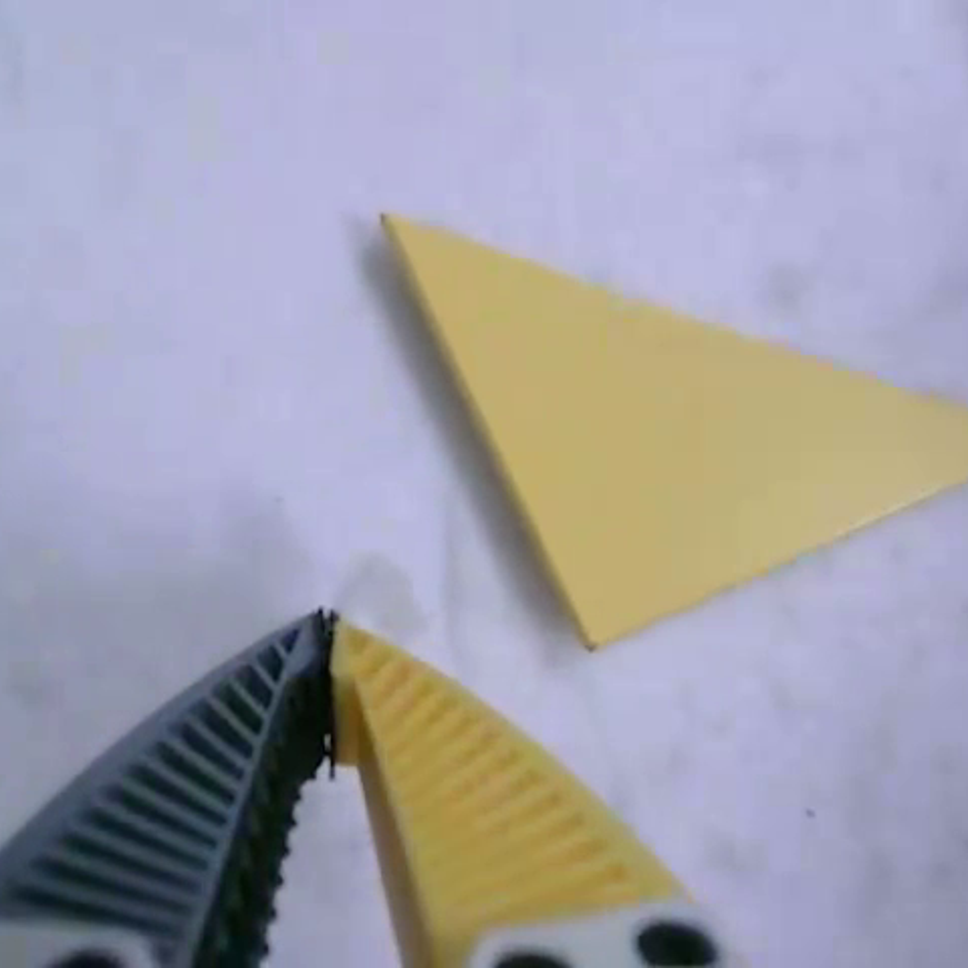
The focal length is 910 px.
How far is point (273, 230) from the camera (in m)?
0.14
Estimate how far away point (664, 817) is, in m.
0.14
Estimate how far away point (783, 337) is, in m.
0.14
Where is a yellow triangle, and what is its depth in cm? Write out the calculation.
Pixel: (678, 454)
Opposite edges: (601, 640), (708, 325)
Size in the image = √((708 − 601)² + (640 − 325)²) = 333 px
True size ≈ 4.7 cm
Distance = focal length × true size ÷ size in the image = 910 × 4.7 ÷ 333 = 12.8 cm
